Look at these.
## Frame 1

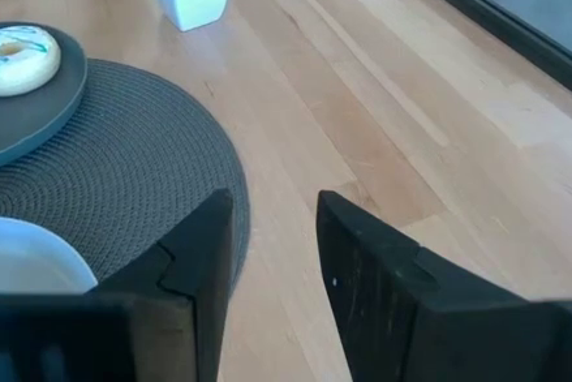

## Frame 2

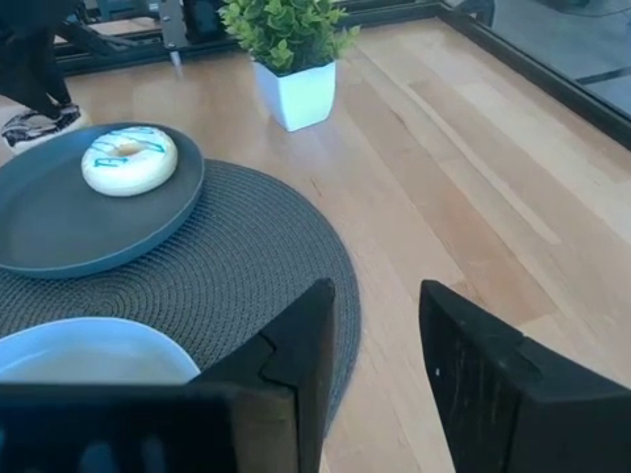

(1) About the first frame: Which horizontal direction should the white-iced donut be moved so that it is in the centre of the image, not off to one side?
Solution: right
